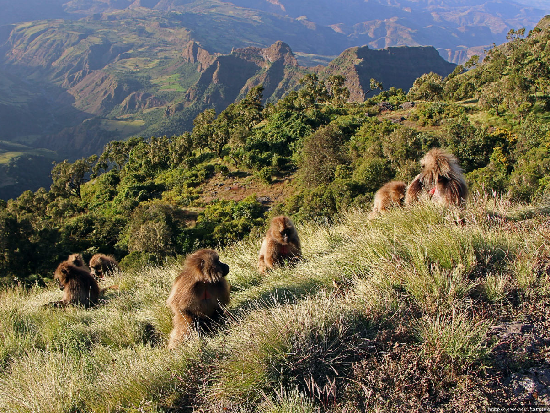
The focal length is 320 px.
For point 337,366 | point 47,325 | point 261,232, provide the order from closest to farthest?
point 337,366 → point 47,325 → point 261,232

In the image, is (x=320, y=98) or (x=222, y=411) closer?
(x=222, y=411)

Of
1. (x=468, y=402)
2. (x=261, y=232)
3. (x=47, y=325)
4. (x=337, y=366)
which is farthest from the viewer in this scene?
(x=261, y=232)

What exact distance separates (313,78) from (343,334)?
50758 mm

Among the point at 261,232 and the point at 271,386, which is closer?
the point at 271,386

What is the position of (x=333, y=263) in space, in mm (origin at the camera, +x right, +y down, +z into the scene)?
(808, 780, 4478)

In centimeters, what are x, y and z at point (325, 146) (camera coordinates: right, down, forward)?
(454, -540, 2924)

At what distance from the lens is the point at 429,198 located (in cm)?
543

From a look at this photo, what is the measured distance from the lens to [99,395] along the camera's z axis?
9.44 ft

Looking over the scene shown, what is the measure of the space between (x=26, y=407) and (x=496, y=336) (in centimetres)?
402

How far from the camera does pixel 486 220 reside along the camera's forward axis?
452 centimetres

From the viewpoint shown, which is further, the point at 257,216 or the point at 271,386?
the point at 257,216

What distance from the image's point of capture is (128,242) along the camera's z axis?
77.8 feet

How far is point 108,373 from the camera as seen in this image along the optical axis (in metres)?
3.16

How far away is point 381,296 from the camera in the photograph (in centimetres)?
329

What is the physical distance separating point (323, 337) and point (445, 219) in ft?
9.26

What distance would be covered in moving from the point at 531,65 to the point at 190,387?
147 ft

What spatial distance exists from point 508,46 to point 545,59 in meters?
25.4

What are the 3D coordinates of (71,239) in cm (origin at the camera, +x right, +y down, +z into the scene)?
(-1621, 263, 2553)

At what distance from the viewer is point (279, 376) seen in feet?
8.78

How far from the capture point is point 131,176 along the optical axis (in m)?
39.9

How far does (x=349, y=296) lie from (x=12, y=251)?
24.0m

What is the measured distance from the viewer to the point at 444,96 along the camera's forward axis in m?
41.5
